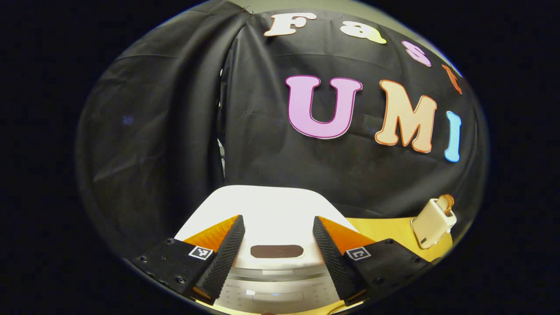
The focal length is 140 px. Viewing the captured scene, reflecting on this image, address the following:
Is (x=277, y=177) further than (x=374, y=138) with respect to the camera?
Yes

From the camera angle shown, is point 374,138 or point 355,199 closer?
point 374,138

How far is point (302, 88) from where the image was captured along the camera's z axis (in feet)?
1.57

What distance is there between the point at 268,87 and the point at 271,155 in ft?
1.10

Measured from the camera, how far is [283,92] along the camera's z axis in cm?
51.1

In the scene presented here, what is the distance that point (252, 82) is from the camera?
0.52 m

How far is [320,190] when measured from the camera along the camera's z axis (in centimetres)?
58.2

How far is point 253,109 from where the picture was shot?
21.57 inches

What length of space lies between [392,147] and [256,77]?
657 mm

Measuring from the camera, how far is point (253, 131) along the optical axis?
568 millimetres

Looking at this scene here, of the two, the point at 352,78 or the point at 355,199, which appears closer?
the point at 352,78

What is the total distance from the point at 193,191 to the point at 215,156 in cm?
20.4

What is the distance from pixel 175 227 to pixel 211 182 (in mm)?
293

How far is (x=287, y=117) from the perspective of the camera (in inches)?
21.15

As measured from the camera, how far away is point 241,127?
564 millimetres

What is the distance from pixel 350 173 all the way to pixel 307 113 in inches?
12.52

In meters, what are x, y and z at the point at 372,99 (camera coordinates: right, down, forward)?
(0.344, -0.257, 0.386)

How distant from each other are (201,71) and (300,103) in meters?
0.43

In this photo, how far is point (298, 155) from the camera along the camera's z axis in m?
0.56

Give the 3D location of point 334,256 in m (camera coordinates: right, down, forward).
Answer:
(0.040, 0.079, 0.073)

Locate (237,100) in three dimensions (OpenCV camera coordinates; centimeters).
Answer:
(-17.8, -29.0, 53.2)
